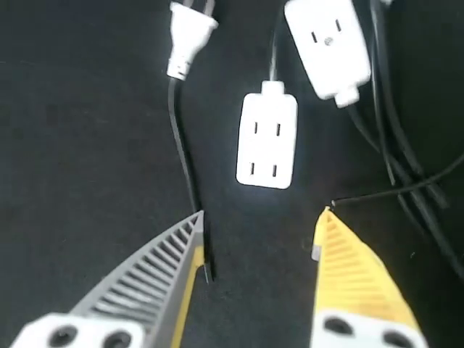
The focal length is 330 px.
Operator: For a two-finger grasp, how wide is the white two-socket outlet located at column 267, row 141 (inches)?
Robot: about 1.2 inches
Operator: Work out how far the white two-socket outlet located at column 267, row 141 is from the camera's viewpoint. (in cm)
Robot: about 17.7 centimetres
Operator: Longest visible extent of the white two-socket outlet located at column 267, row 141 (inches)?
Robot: about 2.2 inches
